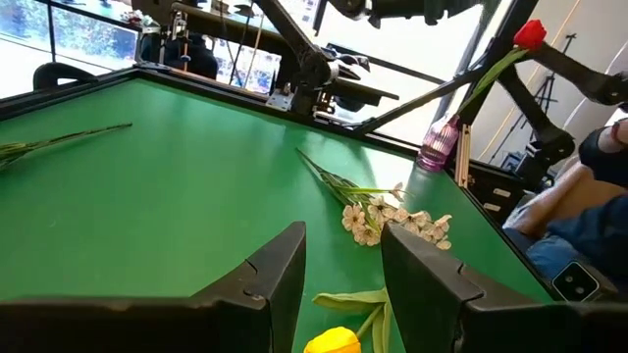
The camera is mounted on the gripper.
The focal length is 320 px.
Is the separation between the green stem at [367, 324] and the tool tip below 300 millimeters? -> Yep.
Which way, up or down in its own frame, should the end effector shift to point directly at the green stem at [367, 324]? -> Down.
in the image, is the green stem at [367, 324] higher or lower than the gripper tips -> Lower.
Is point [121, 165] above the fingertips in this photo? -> Yep.
